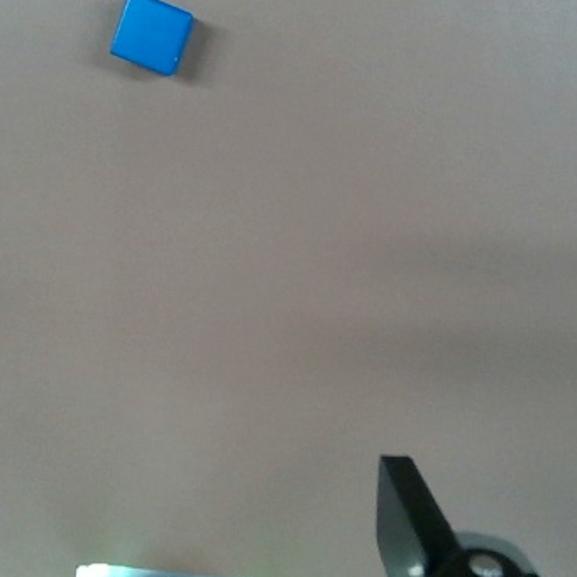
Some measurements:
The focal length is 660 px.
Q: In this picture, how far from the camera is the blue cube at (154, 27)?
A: 19.3 inches
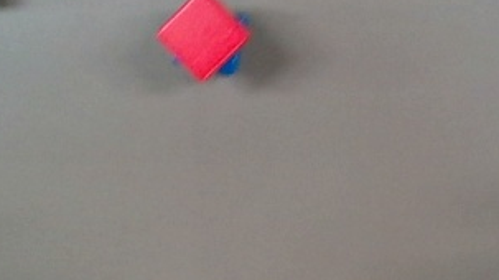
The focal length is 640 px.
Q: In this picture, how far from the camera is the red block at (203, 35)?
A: 18.3 inches
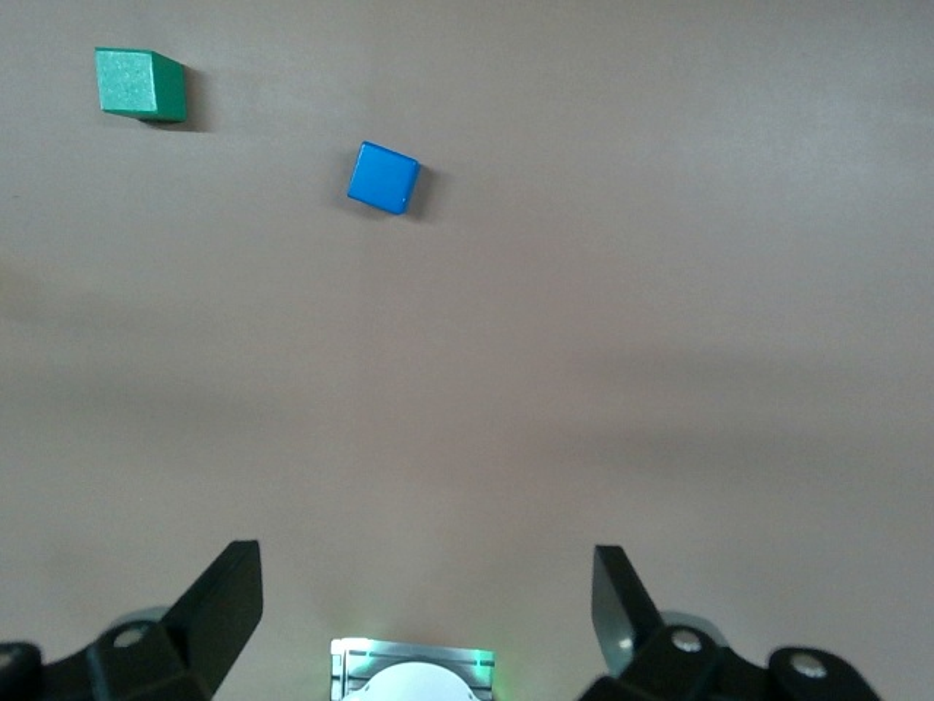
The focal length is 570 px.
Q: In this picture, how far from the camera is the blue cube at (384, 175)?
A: 19.3 inches
